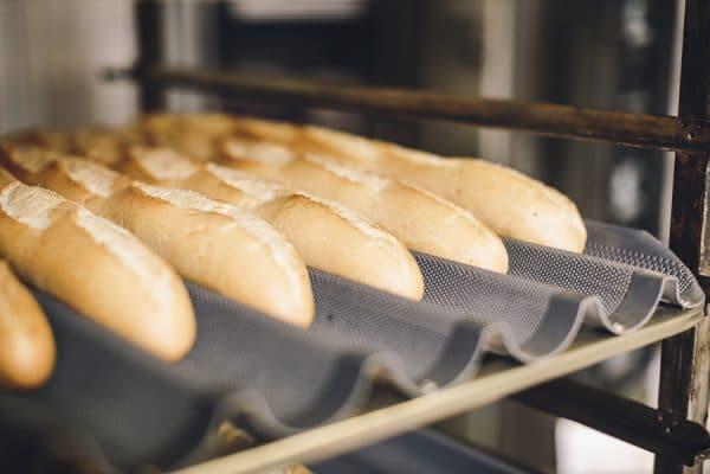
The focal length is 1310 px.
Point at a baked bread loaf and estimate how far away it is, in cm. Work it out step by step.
Location: (446, 180)
Edges: (198, 116), (585, 230)
Span in the image = sqrt((585 - 198)**2 + (230 - 116)**2) = 403 px
Actual span ~ 35.0 cm
Distance from the camera = focal length * actual span / span in the image = 1310 * 35.0 / 403 = 113.8 cm
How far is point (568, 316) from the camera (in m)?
0.941
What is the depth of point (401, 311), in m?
0.924
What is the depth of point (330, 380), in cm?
85.1
